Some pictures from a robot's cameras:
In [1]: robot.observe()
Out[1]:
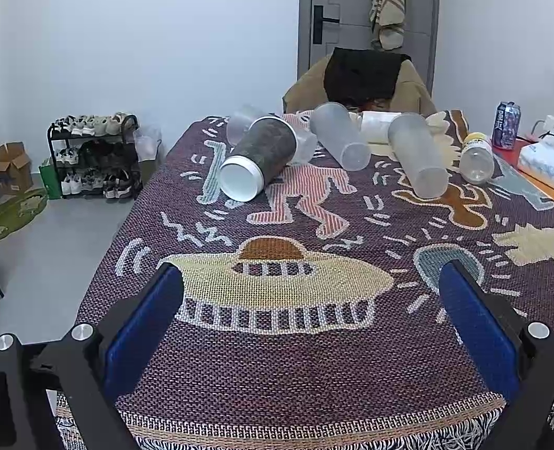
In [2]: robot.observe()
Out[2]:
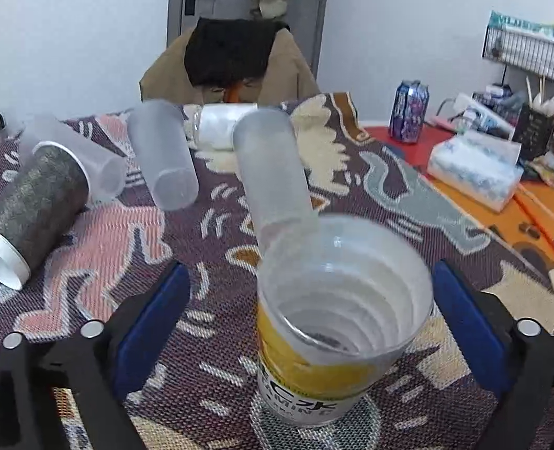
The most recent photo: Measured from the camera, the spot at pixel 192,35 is 90cm away.
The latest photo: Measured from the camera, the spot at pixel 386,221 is 36cm away.
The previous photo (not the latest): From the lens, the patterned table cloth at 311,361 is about 24cm away.
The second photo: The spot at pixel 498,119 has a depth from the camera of 61cm.
